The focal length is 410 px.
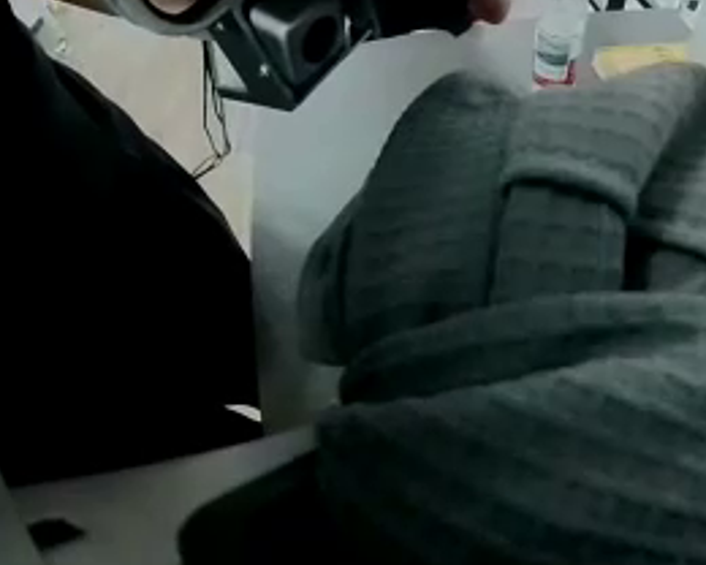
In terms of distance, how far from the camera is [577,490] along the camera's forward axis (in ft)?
0.235

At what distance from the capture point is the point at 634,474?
2.60 inches

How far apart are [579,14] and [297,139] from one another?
422mm

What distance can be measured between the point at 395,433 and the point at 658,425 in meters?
0.056

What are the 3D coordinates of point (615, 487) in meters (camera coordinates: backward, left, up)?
(-0.068, -0.048, -0.045)

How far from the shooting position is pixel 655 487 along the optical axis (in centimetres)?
6.4

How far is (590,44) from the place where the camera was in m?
0.526

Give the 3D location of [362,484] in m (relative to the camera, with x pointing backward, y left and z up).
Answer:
(-0.099, 0.000, -0.048)

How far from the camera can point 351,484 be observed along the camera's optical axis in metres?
0.101

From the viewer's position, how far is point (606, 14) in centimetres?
54.6

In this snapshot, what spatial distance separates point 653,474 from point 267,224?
1.757 feet

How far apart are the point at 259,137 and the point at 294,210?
0.155 m

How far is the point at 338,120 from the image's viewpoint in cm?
59.5

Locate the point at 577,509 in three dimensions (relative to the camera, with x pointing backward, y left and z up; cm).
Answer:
(-7.2, -4.1, -4.9)

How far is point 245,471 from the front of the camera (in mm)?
115

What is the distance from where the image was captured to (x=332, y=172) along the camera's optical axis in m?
0.561

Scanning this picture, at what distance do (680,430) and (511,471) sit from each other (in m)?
0.036
